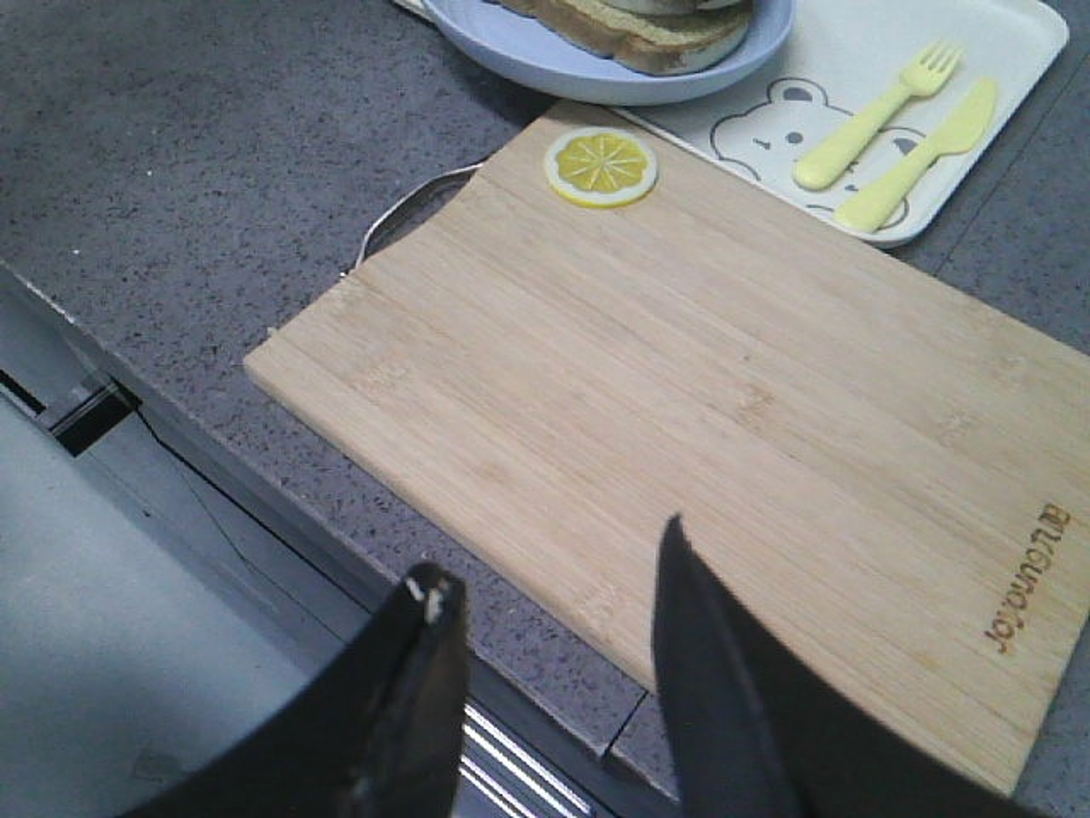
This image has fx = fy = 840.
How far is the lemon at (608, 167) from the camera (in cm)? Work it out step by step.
Actual size: about 5.7 cm
Edges: (545, 167), (656, 167)
Apparent size = 656 - 545 = 111 px
Distance from the camera = focal length * actual size / apparent size = 840 * 5.7 / 111 = 43.1 cm
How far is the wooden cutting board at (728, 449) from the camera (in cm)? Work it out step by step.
Actual size: about 32.6 cm
Edges: (364, 264), (1079, 629)
Apparent size = sqrt((1079 - 364)^2 + (629 - 264)^2) = 803 px
Distance from the camera = focal length * actual size / apparent size = 840 * 32.6 / 803 = 34.1 cm
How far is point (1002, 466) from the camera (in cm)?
34.4
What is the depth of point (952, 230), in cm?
44.1
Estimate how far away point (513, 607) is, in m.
0.323
